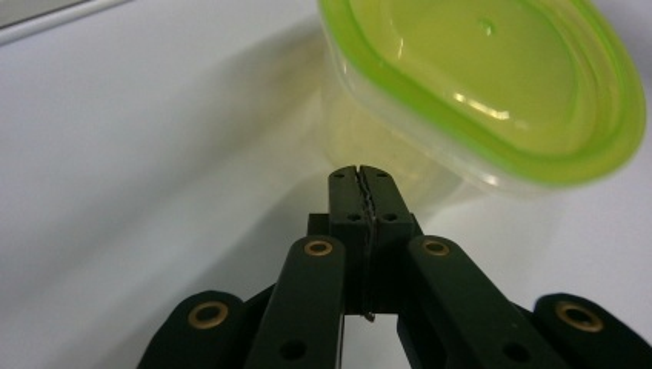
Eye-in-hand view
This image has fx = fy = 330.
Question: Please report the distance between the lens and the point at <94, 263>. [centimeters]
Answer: Close to 10 centimeters.

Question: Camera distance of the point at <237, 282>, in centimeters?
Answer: Somewhere near 11 centimeters.

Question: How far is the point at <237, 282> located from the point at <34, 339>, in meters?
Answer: 0.05 meters

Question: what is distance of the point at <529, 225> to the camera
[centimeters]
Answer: Its depth is about 15 centimeters.

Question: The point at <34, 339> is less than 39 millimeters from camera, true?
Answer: No

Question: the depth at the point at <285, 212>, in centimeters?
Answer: It's 12 centimeters away.

